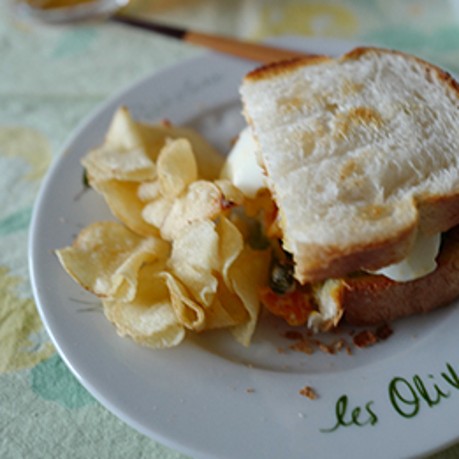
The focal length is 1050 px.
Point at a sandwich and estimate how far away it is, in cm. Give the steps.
Location: (363, 185)
Endpoints: (335, 58), (387, 322)
Span in the image = sqrt((387 - 335)**2 + (322 - 58)**2) = 269 px
Actual span ~ 10.5 cm
Depth = focal length * actual span / span in the image = 1050 * 10.5 / 269 = 41.0 cm
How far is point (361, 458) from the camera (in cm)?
35.0
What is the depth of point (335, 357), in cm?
39.4
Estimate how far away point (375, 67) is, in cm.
45.3
